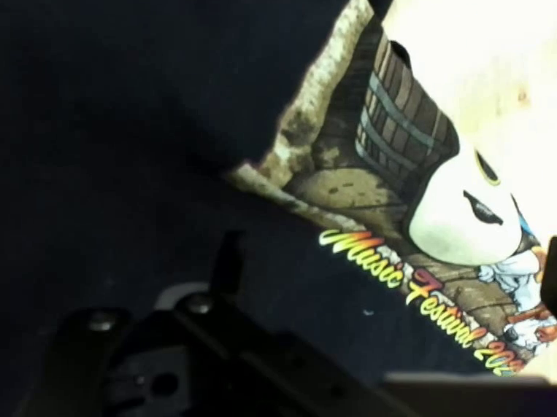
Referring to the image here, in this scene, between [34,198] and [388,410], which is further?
[34,198]

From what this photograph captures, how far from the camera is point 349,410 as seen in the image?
0.079 m

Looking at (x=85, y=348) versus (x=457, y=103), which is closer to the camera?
(x=85, y=348)

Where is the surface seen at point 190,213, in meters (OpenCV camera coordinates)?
(-0.034, 0.002, 0.209)

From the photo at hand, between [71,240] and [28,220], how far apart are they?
0.016 meters

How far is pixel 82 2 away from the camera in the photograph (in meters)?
0.180

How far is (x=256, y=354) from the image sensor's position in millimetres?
91

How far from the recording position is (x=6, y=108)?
0.589 ft

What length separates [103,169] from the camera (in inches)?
7.70

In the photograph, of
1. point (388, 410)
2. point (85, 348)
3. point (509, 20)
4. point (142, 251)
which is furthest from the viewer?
point (509, 20)

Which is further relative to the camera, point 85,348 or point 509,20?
point 509,20

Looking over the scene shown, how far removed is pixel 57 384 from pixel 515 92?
279mm

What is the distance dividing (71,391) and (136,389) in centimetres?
2.5

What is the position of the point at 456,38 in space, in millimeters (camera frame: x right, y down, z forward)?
(91, -87, 267)

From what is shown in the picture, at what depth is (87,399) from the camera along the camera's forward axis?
0.285 ft

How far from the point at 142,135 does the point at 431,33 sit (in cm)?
15.3

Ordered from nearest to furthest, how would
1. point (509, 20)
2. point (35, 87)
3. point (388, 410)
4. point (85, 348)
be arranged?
point (388, 410) < point (85, 348) < point (35, 87) < point (509, 20)

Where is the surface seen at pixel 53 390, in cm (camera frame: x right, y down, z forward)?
(-3.6, 2.9, 8.9)

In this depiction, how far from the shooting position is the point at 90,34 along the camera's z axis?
182 millimetres

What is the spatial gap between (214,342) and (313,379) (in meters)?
0.024

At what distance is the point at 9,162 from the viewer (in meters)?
0.183

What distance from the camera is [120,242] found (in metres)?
0.202

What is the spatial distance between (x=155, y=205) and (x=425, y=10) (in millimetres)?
160
